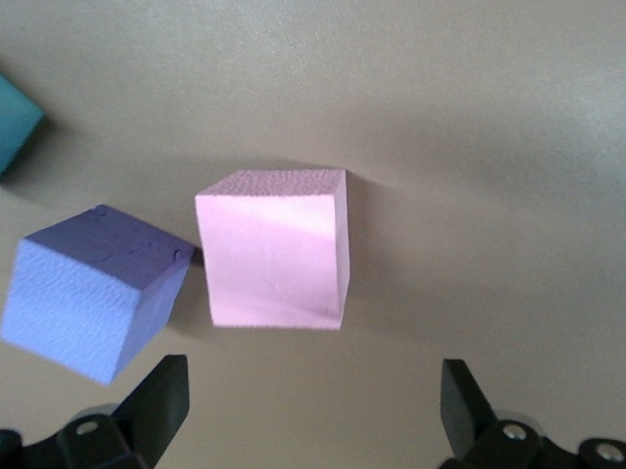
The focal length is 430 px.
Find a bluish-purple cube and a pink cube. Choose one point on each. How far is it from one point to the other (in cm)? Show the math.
Bluish-purple cube: at (95, 291), depth ≈ 19.9 cm
Pink cube: at (275, 247), depth ≈ 18.8 cm
Gap across the image ≈ 8.8 cm
Depth gap = 19.9 - 18.8 = 1.1 cm
Total distance = sqrt(gap across the image^2 + depth gap^2) = sqrt(8.8^2 + 1.1^2) = 8.9 cm
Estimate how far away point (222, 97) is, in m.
0.227
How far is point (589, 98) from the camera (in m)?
0.213
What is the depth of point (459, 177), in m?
0.230
